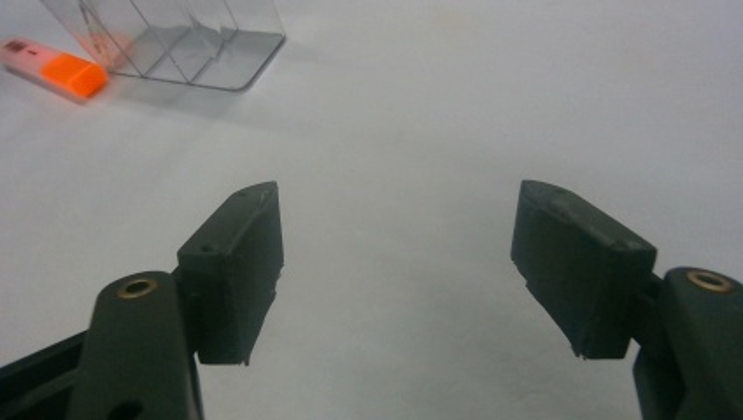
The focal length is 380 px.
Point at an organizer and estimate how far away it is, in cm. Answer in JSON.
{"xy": [176, 44], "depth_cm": 21.7}
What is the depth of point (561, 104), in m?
0.185
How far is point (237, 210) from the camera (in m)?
0.086
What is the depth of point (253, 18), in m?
0.225
